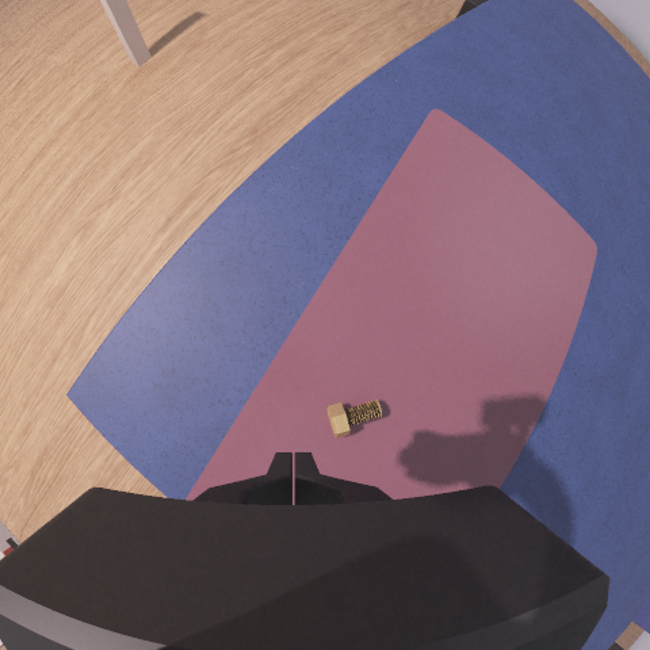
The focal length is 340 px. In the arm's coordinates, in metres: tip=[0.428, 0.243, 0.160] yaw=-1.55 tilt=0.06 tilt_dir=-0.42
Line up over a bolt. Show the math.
Bolt: at (351, 416)
Where the gripper would land: (289, 398)
Gap right in the picture ≈ 0.050 m
Gap up in the picture ≈ -0.013 m
Picture right, in the arm's axes = (cos(yaw), sin(yaw)) = (cos(-1.55), sin(-1.55)) = (0.021, -1.000)
Picture up, in the arm's axes = (-sin(yaw), cos(yaw)) = (1.000, 0.021)
Move = gap right × picture right + gap up × picture up = 0.050 × (0.021, -1.000) + (-0.013) × (1.000, 0.021) = (-0.012, -0.050) m
Target = tip + move = (0.428, 0.243) + (-0.012, -0.050) = (0.416, 0.193) m
Distance to move = √((-0.012)² + (-0.050)²) = 0.051 m
Already lined up (within 0.02 m)? 0.051 ≥ 0.02, so no
